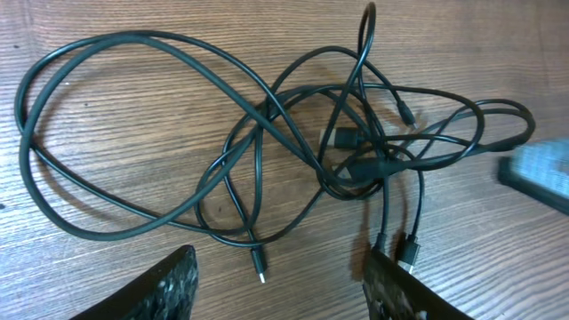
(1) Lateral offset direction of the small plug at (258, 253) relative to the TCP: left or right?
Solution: left
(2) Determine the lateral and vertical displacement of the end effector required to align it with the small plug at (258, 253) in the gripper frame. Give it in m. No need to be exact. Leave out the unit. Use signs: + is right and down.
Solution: -0.02, 0.06
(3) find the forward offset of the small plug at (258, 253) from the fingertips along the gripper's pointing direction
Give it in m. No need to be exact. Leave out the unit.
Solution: 0.07
